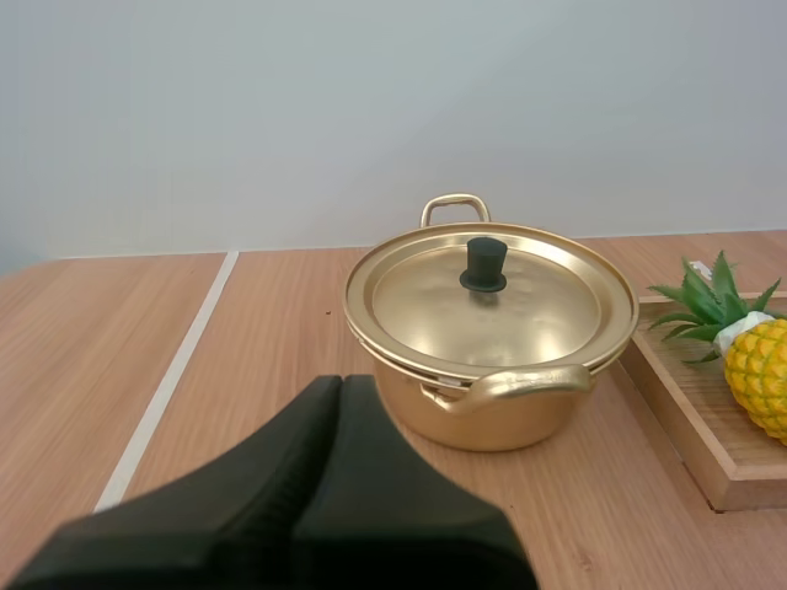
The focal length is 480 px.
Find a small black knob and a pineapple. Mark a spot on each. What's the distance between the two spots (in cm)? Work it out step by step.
Small black knob: at (486, 263), depth: about 26.8 cm
Pineapple: at (763, 375), depth: about 25.0 cm
Difference across the image: about 15.6 cm
Depth difference = 26.8 - 25.0 = 1.8 cm
Distance = sqrt(difference across the image^2 + depth difference^2) = sqrt(15.6^2 + 1.8^2) = 15.7 cm
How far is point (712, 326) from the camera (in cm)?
30.0
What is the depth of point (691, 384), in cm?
30.3
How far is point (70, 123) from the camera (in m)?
0.42
